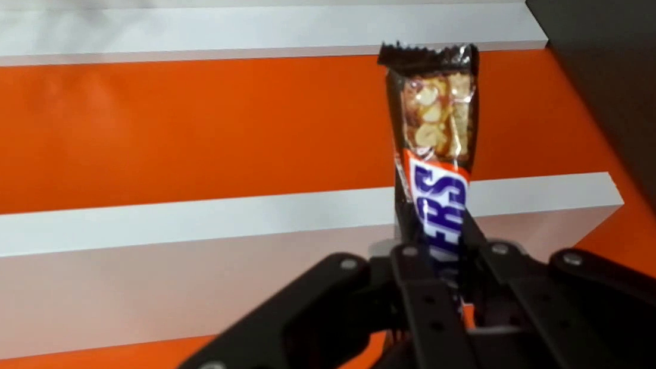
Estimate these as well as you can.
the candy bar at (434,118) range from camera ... 13.9 centimetres
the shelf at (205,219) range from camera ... 25.4 centimetres
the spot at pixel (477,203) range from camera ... 26.7 centimetres
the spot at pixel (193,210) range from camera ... 25.7 centimetres
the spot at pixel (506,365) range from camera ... 8.5 centimetres
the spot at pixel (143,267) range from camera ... 26.8 centimetres
